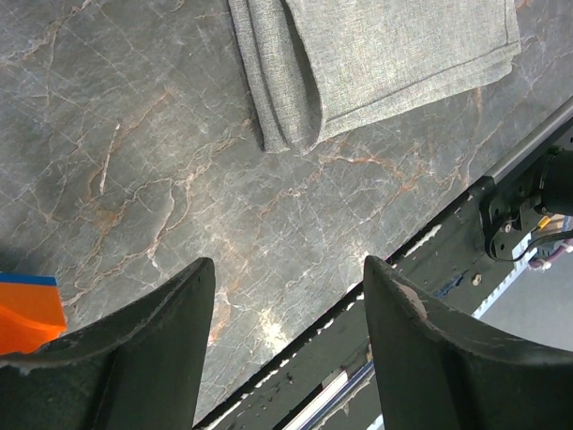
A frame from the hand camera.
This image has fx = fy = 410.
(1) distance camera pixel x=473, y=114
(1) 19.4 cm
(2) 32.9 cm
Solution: (2)
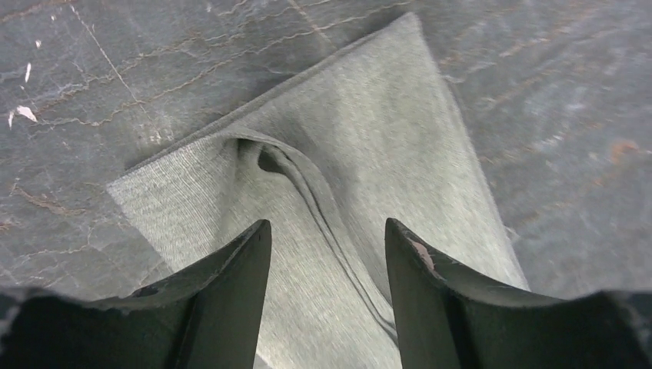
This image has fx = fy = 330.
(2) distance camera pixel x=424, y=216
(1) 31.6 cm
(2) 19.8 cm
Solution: (2)
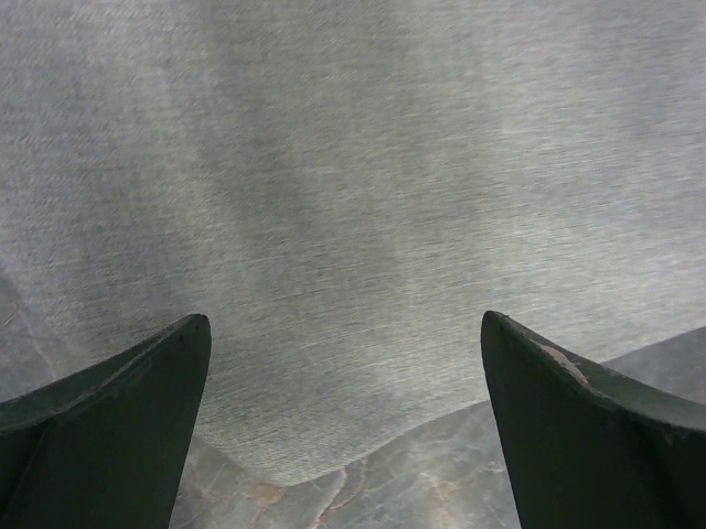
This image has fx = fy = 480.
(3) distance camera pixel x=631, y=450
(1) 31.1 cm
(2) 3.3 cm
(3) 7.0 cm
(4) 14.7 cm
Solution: (3)
